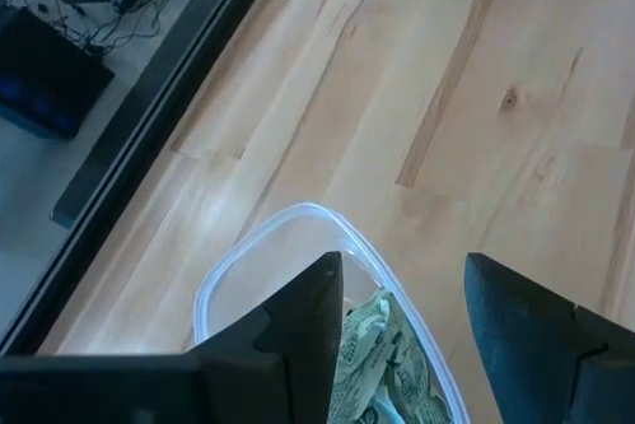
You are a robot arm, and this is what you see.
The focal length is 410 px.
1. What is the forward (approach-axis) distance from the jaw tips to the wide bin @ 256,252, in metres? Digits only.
0.139
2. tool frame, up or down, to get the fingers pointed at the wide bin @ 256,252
down
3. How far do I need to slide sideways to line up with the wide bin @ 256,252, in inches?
3.2 to the left
